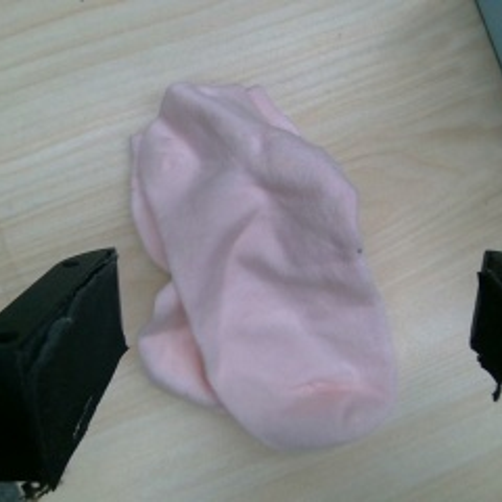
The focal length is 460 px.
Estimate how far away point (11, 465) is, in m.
0.07
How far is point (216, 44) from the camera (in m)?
0.21
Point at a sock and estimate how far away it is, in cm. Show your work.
Location: (266, 291)
Endpoints: (252, 88), (272, 443)
Size in pixels = sqrt((272 - 252)^2 + (443 - 88)^2) = 356 px
True size ≈ 16.1 cm
Distance = focal length * true size / size in pixels = 460 * 16.1 / 356 = 20.8 cm
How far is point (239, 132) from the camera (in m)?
0.18
